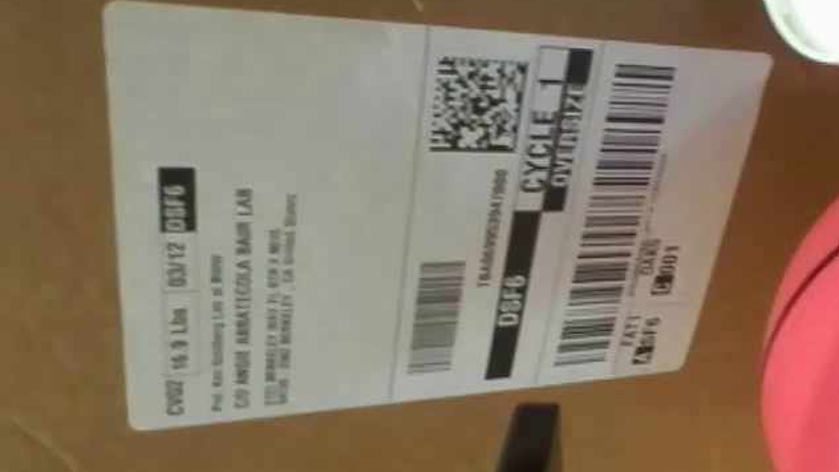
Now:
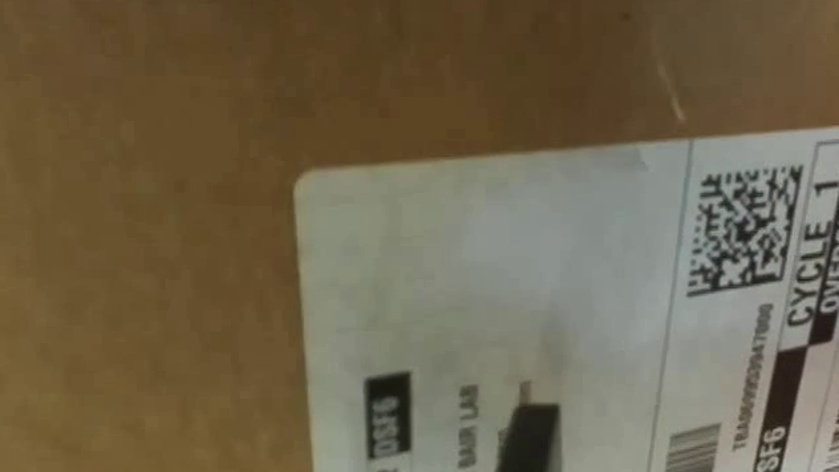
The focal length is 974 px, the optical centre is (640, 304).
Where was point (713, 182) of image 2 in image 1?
[449, 63]
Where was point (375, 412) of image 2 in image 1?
[166, 195]
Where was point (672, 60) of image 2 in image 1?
out of view
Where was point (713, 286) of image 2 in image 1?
[453, 146]
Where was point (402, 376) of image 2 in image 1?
[188, 171]
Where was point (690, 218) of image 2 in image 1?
[430, 88]
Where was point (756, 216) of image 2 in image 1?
[488, 95]
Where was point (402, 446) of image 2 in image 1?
[189, 226]
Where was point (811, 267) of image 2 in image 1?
[540, 146]
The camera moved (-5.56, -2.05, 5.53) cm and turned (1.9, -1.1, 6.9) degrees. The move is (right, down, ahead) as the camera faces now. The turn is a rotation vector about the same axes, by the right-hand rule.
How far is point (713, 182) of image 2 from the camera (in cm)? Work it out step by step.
Same point in image 1: (449, 63)
Lens distortion: small
Corrected for the turn = (449, 63) rotated by (-1.9, 1.1, -6.9) degrees = (444, 121)
Parallax in x = 444 − 713 = -269 px
Pixels from centre = 444 − 640 = -196 px
Depth = (focal length × move right − pixels from centre × move ahead) ÷ parallax = (974 × (-5.56) − (-196) × 5.53) ÷ (-269) = (-5415.44 − (-1083.88)) ÷ (-269) = -4331.56 ÷ (-269) = 16.1 cm
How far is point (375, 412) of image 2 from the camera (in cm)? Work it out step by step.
Same point in image 1: (166, 195)
Lens distortion: small
Corrected for the turn = (166, 195) rotated by (-1.9, 1.1, -6.9) degrees = (182, 284)
Parallax in x = 182 − 375 = -193 px
Pixels from centre = 182 − 640 = -458 px
Depth = (focal length × move right − pixels from centre × move ahead) ÷ parallax = (974 × (-5.56) − (-458) × 5.53) ÷ (-193) = (-5415.44 − (-2532.74)) ÷ (-193) = -2882.7 ÷ (-193) = 14.9 cm
